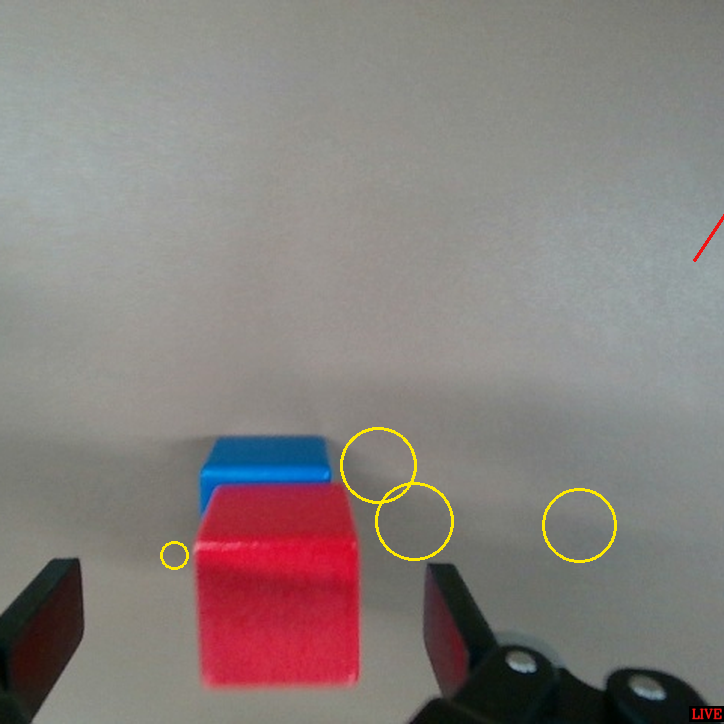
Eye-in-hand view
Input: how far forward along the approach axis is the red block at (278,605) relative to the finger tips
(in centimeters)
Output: roughly 0.8 centimetres
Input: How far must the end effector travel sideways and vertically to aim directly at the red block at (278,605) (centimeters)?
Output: right by 0.5 centimetres, then down by 1.3 centimetres
